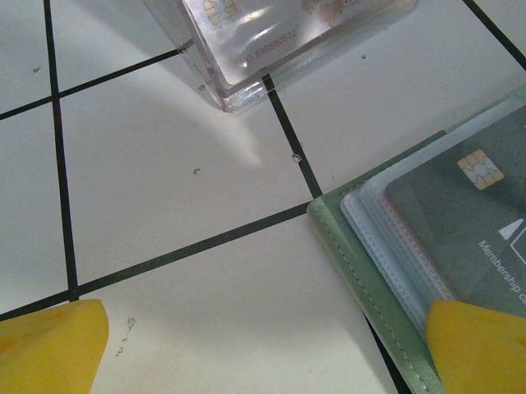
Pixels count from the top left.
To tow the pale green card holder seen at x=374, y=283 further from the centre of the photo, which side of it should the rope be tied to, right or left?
Right.

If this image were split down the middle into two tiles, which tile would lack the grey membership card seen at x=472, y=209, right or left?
Left.

